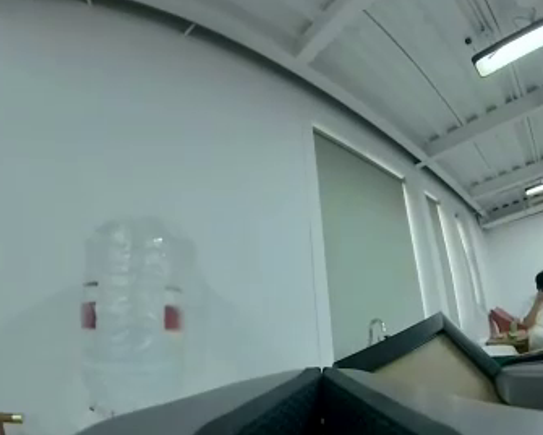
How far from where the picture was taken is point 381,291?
1.48 metres

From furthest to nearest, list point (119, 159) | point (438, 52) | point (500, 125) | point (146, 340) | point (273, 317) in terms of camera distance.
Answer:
point (500, 125) > point (438, 52) > point (273, 317) > point (119, 159) > point (146, 340)

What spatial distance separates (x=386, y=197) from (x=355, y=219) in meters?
0.58

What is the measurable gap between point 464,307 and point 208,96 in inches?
126.69

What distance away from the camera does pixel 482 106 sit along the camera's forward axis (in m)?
1.90

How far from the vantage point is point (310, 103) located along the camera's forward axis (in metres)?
1.64

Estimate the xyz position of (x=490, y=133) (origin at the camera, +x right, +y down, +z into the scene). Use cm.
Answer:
(226.9, -99.0, 195.4)

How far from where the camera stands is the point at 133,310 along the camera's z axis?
445 mm

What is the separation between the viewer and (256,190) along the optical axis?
1.16m

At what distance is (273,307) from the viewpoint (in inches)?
39.46

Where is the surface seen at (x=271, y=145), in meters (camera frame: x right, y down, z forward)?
(-0.006, -0.383, 1.304)

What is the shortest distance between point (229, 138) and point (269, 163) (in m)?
0.23

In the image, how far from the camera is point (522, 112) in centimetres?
161.2

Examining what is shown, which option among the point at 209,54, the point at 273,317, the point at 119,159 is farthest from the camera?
the point at 209,54

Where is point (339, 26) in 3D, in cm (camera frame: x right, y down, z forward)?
(37.0, -121.7, 133.3)

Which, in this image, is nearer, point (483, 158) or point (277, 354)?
point (277, 354)

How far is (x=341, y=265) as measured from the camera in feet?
4.43

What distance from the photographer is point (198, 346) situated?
792 millimetres

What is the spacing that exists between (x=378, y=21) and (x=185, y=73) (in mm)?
1381

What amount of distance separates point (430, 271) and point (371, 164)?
1.21 meters

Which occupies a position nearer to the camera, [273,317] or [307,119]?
[273,317]

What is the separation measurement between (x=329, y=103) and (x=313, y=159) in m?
0.66
